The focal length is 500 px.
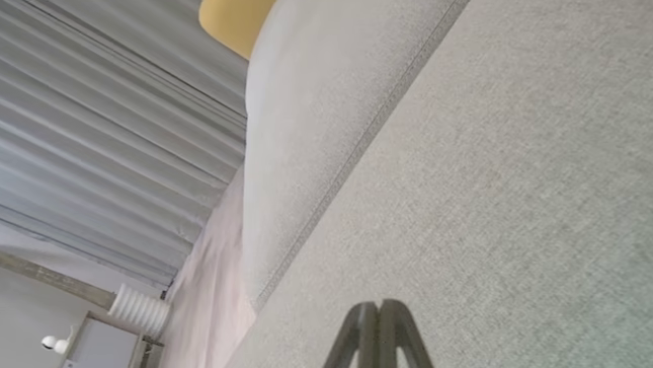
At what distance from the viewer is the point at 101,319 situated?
3.000m

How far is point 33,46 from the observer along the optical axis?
3.452 metres

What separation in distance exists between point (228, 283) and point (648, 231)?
233.4cm

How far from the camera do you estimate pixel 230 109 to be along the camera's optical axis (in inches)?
146.52

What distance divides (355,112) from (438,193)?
0.351m

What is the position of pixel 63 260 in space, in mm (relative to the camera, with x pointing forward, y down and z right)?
(3781, 563, -1919)

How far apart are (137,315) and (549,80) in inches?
136.42

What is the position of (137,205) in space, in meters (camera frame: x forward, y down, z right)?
(3.878, 0.171, -1.396)

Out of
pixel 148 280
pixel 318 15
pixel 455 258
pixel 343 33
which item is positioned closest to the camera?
pixel 455 258

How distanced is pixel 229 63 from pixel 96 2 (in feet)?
2.753

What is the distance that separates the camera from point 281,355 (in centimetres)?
31.4

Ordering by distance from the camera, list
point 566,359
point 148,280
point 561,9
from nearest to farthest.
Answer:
1. point 566,359
2. point 561,9
3. point 148,280

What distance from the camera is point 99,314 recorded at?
302.8cm

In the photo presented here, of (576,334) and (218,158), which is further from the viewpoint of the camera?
(218,158)

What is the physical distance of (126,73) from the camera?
11.740ft

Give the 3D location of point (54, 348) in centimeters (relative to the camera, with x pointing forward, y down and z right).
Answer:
(283.7, 92.6, -154.2)

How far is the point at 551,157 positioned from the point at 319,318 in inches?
6.38

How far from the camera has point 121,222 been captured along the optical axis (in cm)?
390.6

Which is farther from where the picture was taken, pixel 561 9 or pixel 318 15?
pixel 318 15

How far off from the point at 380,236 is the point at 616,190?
140 millimetres

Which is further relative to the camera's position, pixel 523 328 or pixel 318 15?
pixel 318 15

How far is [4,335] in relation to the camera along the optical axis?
114.24 inches

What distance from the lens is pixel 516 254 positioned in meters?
0.176
